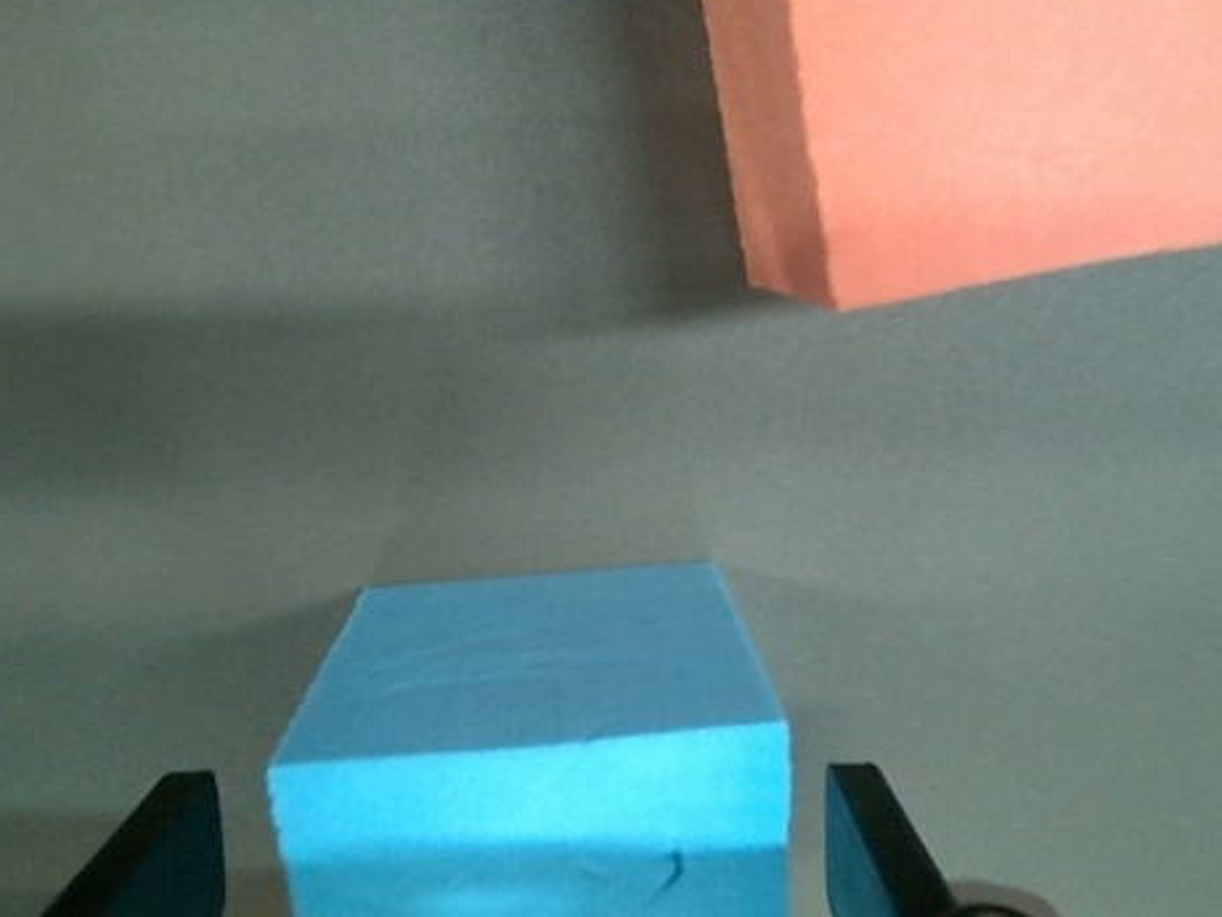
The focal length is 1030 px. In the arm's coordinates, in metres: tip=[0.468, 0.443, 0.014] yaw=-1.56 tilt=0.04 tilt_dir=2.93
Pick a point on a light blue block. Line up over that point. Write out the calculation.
Light blue block: pixel (534, 793)
Spot straight below the gripper: (524, 785)
Offset right in the image ≈ 0.004 m
Offset up in the image ≈ 0.021 m
Image right, in the arm's axes = (cos(yaw), sin(yaw)) = (cos(-1.56), sin(-1.56)) = (0.011, -1.000)
Image up, in the arm's axes = (-sin(yaw), cos(yaw)) = (1.000, 0.011)
Move = offset right × image right + offset up × image up = 0.004 × (0.011, -1.000) + 0.021 × (1.000, 0.011) = (0.021, -0.004) m
Target = tip + move = (0.468, 0.443) + (0.021, -0.004) = (0.489, 0.439) m
Length of the move = √(0.021² + (-0.004)²) = 0.021 m
Lined up to begin with (within 0.02 m)? 0.021 ≥ 0.02, so no
